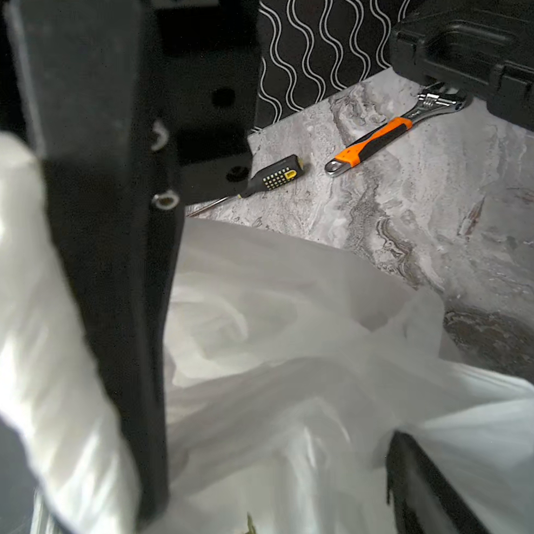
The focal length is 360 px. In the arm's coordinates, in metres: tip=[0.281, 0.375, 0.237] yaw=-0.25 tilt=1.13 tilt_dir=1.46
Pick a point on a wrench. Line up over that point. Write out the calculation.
Wrench: pixel (379, 141)
Where the gripper would land: (375, 516)
Error right in the picture ≈ 0.056 m
Error up in the picture ≈ 0.361 m
Picture right, in the arm's axes = (cos(yaw), sin(yaw)) = (cos(-0.25), sin(-0.25)) = (0.969, -0.247)
Picture up, in the arm's axes = (-sin(yaw), cos(yaw)) = (0.247, 0.969)
Move = error right × picture right + error up × picture up = 0.056 × (0.969, -0.247) + 0.361 × (0.247, 0.969) = (0.143, 0.336) m
New position = tip + move = (0.281, 0.375) + (0.143, 0.336) = (0.424, 0.711) m
Length of the move = √(0.143² + 0.336²) = 0.365 m
Lined up already (within 0.02 m)? 0.365 ≥ 0.02, so no
